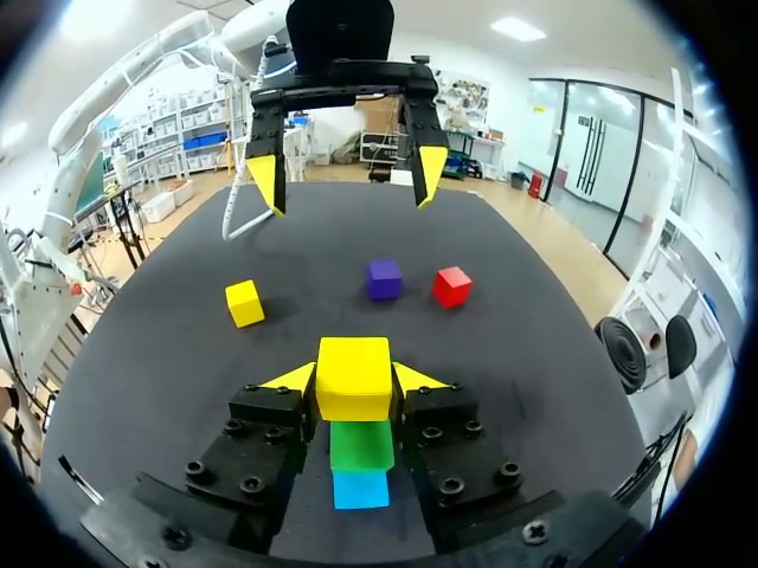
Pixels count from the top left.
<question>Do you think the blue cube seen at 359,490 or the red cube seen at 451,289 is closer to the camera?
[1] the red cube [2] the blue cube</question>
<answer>[2] the blue cube</answer>
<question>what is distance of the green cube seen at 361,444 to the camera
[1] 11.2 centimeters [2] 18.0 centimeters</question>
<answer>[1] 11.2 centimeters</answer>
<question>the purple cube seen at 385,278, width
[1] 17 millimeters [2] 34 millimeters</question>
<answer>[2] 34 millimeters</answer>
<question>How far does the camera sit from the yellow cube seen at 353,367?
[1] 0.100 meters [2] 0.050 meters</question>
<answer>[1] 0.100 meters</answer>
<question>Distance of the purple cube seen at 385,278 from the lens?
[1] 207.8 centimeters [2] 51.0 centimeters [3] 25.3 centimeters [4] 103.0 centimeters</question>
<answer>[3] 25.3 centimeters</answer>
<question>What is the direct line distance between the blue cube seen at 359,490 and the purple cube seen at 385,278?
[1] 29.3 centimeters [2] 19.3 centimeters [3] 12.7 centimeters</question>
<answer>[2] 19.3 centimeters</answer>
